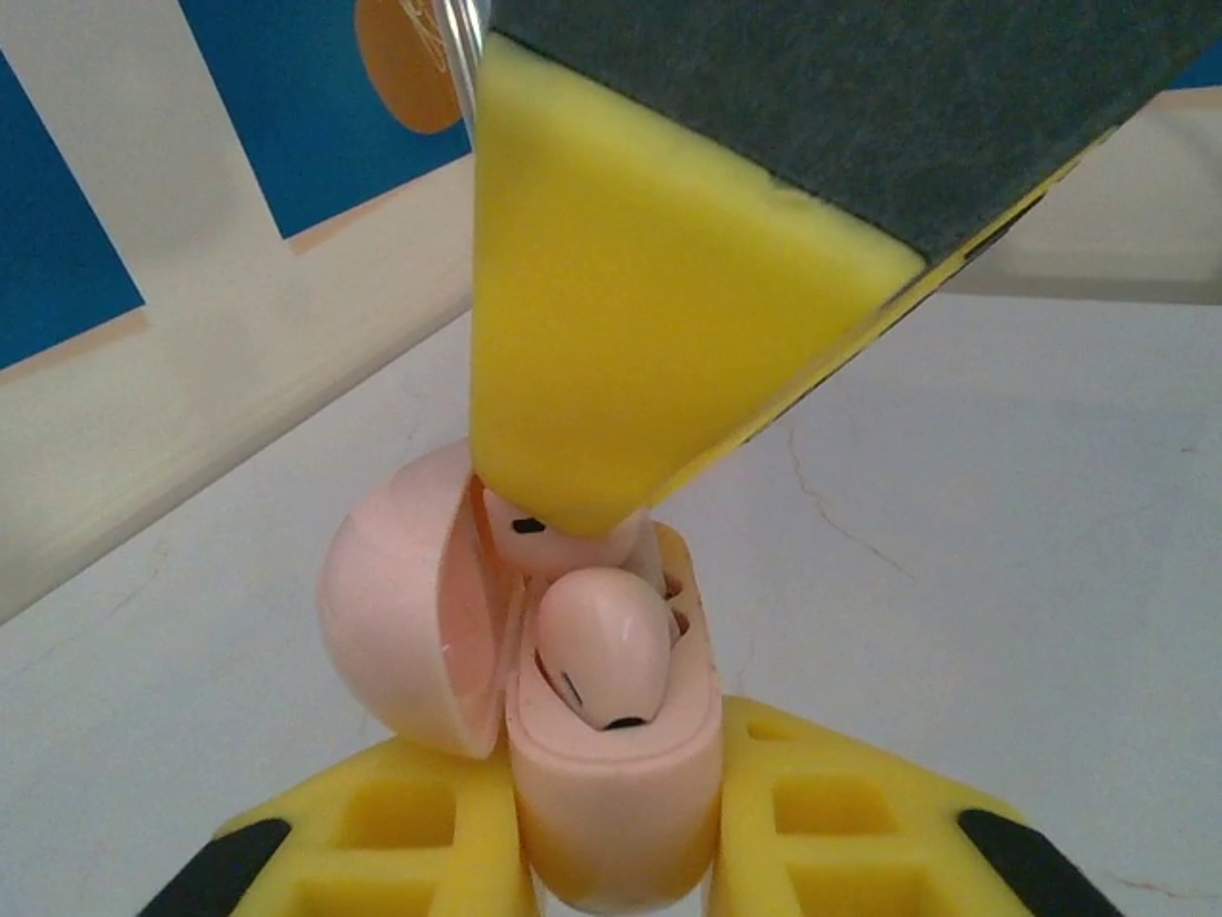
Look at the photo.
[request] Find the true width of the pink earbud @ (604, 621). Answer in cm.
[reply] 1.2
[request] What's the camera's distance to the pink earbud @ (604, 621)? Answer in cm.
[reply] 6.5
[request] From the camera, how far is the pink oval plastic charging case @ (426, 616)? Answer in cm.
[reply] 5.9
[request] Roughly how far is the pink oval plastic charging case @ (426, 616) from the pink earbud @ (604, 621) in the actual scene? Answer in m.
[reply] 0.015
